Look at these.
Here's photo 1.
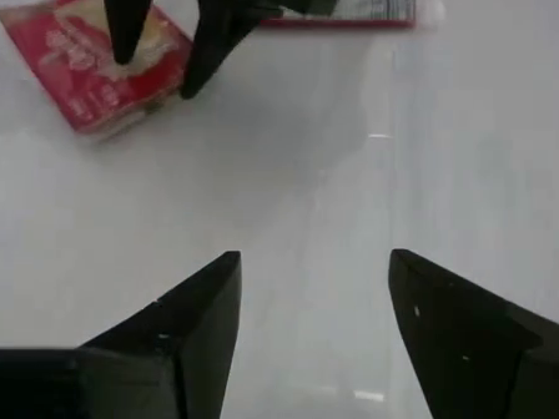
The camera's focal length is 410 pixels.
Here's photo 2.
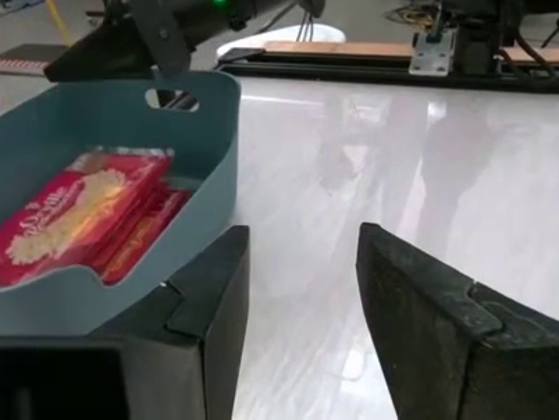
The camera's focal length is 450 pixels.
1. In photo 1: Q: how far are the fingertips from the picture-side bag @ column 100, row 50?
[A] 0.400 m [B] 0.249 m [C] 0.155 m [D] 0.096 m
B
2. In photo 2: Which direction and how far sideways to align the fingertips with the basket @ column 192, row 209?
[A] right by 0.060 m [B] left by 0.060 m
B
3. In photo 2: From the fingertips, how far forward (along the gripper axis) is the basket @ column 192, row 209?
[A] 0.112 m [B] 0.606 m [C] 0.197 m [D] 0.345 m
C
